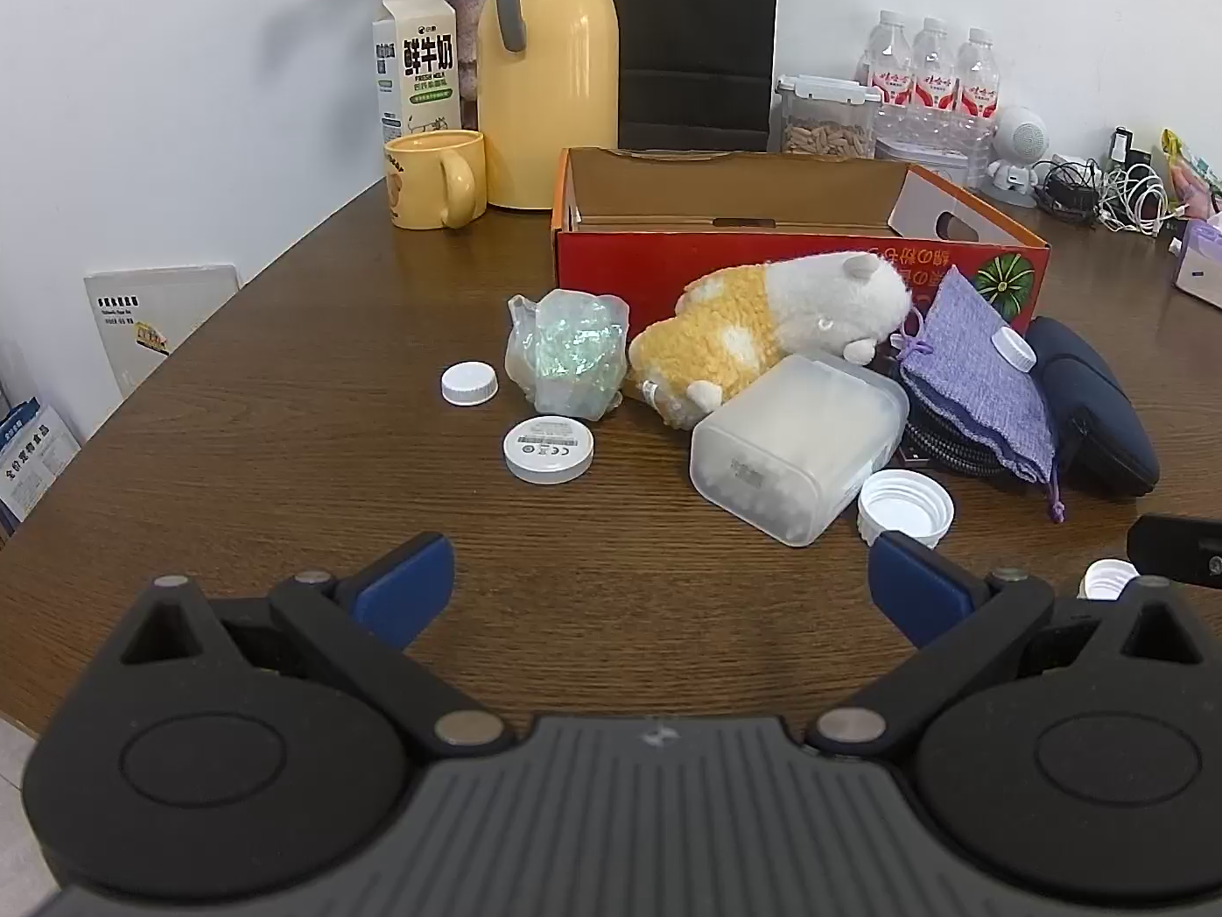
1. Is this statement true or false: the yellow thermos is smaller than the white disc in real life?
False.
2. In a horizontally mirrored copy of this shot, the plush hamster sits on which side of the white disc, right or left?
Left.
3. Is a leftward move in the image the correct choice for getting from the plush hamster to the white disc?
Yes.
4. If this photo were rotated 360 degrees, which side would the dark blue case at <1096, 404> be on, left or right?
Right.
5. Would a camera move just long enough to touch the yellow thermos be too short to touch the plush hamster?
No.
